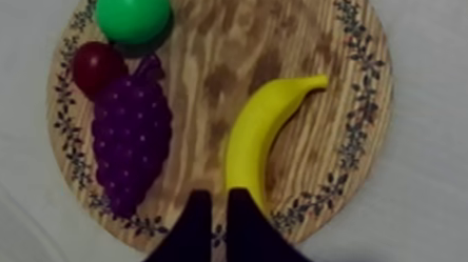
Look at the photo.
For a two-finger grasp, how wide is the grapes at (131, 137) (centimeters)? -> 6.8 cm
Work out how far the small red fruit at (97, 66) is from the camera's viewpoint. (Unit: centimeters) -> 36.2 cm
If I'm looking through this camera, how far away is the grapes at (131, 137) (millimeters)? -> 329 mm
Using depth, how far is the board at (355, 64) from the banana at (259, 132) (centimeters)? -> 10.5 cm
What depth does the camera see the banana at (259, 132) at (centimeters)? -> 32.4 cm
